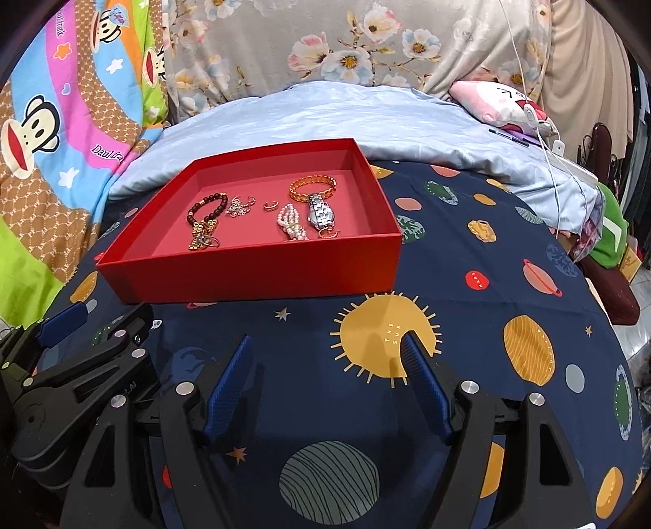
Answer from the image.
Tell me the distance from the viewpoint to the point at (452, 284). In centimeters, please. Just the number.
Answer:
17.7
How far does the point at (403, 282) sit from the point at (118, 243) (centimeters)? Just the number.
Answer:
25.4
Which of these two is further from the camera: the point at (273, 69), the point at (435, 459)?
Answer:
point at (273, 69)
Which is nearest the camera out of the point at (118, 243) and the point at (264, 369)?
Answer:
point at (264, 369)
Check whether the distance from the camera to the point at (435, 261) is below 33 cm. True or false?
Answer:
True.
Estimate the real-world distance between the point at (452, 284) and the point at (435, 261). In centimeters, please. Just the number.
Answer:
2.8
